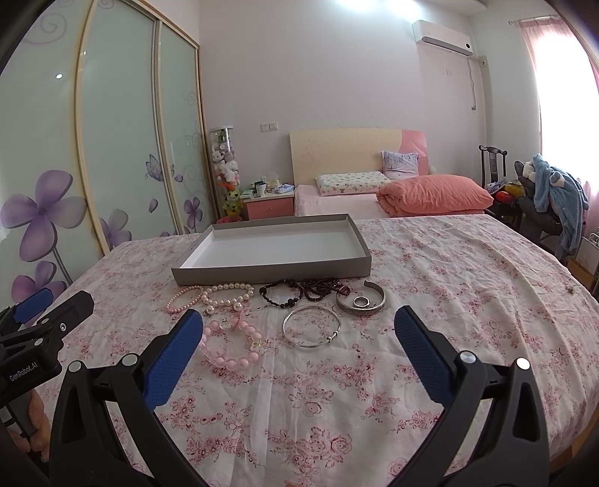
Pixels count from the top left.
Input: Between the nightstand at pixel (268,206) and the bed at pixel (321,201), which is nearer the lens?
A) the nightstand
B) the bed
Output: B)
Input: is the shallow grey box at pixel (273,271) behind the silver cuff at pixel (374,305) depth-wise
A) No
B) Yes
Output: B)
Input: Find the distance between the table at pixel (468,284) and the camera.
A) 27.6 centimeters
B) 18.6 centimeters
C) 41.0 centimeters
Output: A)
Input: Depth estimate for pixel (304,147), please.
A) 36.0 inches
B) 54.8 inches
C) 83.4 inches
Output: C)
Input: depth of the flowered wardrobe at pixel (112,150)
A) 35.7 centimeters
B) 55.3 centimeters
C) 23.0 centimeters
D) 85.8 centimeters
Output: D)
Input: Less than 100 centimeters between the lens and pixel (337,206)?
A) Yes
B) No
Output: B)
